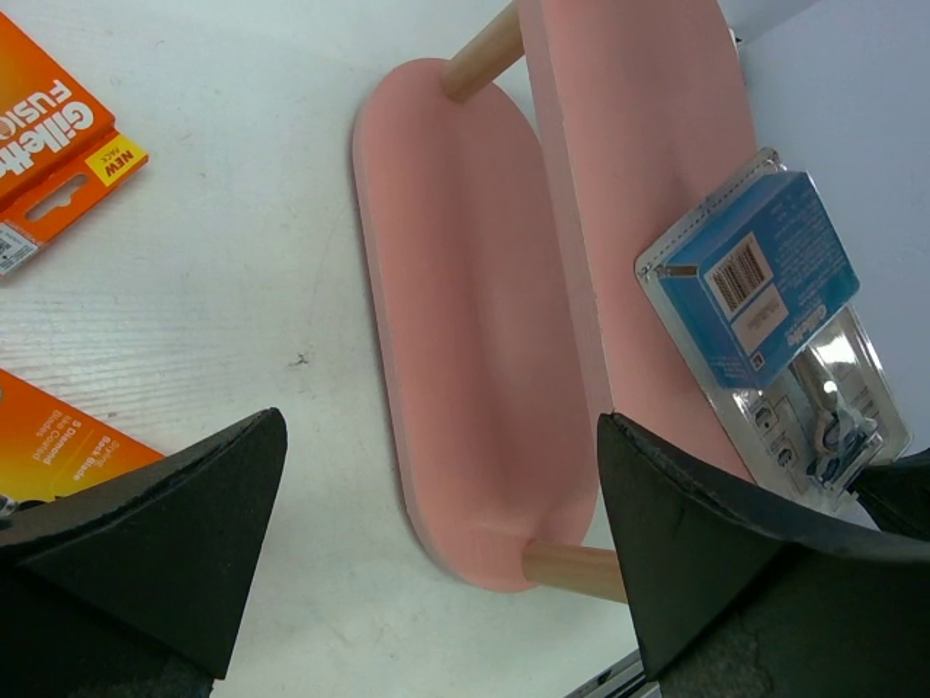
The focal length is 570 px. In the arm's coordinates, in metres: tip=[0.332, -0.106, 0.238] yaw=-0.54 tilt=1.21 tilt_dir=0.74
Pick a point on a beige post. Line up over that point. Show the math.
Beige post: pixel (496, 50)
Going straight down, the gripper lands at: (224, 454)
Error right in the picture: about 0.124 m
Error up in the picture: about 0.269 m
Picture right, in the arm's axes = (cos(yaw), sin(yaw)) = (cos(-0.54), sin(-0.54)) = (0.858, -0.514)
Picture up, in the arm's axes = (-sin(yaw), cos(yaw)) = (0.514, 0.858)
Move = error right * picture right + error up * picture up = 0.124 * (0.858, -0.514) + 0.269 * (0.514, 0.858) = (0.245, 0.167) m
New position = tip + move = (0.332, -0.106) + (0.245, 0.167) = (0.577, 0.061) m
Length of the move = sqrt(0.245^2 + 0.167^2) = 0.297 m
Lined up already (within 0.02 m)? 0.297 >= 0.02, so no
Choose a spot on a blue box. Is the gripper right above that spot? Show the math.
Blue box: pixel (763, 277)
Going straight down, the gripper lands at: (224, 454)
Error right in the picture: about 0.183 m
Error up in the picture: about 0.082 m
Picture right, in the arm's axes = (cos(yaw), sin(yaw)) = (cos(-0.54), sin(-0.54)) = (0.858, -0.514)
Picture up, in the arm's axes = (-sin(yaw), cos(yaw)) = (0.514, 0.858)
Move = error right * picture right + error up * picture up = 0.183 * (0.858, -0.514) + 0.082 * (0.514, 0.858) = (0.199, -0.024) m
New position = tip + move = (0.332, -0.106) + (0.199, -0.024) = (0.531, -0.130) m
Length of the move = sqrt(0.199^2 + (-0.024)^2) = 0.200 m
Lined up (within 0.02 m)? 0.200 >= 0.02, so no
